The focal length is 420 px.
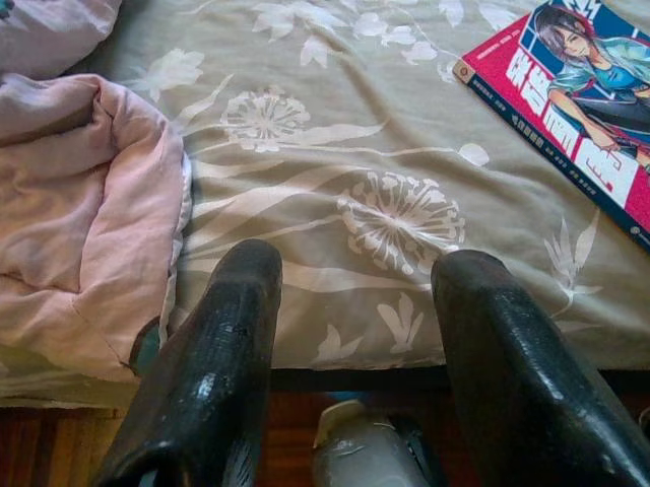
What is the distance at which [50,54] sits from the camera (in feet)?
0.732

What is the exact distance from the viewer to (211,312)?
0.067 meters

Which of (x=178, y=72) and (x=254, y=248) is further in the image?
(x=178, y=72)

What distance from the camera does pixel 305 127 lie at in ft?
0.907

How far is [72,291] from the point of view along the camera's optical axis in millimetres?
220

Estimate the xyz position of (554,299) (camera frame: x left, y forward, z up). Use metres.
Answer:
(-0.148, 0.266, -0.036)

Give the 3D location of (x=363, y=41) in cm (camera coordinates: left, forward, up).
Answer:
(-2.6, 31.0, 15.6)

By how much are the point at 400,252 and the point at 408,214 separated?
0.025 m

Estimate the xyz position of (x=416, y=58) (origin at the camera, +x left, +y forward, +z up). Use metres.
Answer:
(-0.066, 0.308, 0.142)

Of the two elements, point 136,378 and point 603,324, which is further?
point 603,324

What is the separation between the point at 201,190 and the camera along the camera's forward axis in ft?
0.828

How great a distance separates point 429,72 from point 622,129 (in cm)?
14.2

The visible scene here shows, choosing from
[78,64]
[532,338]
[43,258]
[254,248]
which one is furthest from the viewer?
[78,64]

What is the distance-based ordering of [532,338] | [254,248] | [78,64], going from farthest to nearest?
[78,64] → [254,248] → [532,338]

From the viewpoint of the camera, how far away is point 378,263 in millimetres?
253

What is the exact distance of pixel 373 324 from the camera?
10.23 inches

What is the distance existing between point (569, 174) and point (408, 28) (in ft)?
0.538

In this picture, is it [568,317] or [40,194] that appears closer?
[40,194]

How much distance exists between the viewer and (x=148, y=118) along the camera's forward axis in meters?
0.242

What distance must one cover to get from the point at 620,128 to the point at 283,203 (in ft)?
0.800

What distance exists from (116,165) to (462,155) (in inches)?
8.66

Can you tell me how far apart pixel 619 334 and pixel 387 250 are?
0.176m

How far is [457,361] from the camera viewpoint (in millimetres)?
89
